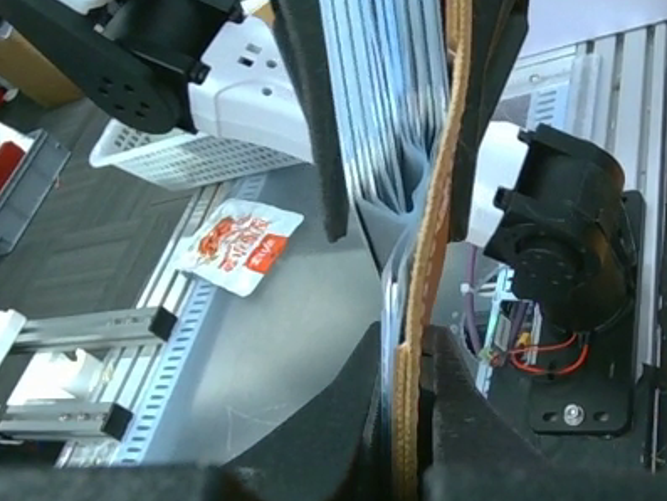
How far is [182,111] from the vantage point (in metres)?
0.44

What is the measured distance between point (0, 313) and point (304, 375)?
486 mm

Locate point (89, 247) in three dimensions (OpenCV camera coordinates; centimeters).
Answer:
(-93.1, -1.0, 298.4)

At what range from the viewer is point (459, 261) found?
1.991 ft

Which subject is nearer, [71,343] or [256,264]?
[256,264]

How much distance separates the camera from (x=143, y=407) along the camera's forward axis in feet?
2.44

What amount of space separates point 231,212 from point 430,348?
745 millimetres

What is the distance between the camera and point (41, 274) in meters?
3.08

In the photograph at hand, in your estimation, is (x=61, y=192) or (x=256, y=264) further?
(x=61, y=192)

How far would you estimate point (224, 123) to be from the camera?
1.440 ft

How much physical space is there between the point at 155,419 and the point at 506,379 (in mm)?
366

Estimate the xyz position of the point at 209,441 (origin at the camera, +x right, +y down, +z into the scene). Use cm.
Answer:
(-10.6, 16.8, 65.9)

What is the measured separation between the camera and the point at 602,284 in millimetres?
435

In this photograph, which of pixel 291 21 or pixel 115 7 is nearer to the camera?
pixel 291 21

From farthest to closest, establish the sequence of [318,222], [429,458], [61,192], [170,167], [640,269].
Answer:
[61,192]
[170,167]
[318,222]
[640,269]
[429,458]

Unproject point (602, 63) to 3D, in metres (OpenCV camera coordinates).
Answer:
(0.254, -0.178, 0.654)

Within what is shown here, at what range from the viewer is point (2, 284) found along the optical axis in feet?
10.59

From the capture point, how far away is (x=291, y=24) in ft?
0.53

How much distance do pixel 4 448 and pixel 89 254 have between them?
2.12 meters

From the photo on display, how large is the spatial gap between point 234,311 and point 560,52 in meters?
0.42

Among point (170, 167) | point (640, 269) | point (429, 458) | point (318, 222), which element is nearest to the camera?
point (429, 458)

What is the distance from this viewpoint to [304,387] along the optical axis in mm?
628

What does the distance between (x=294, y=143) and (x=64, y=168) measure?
3461 mm
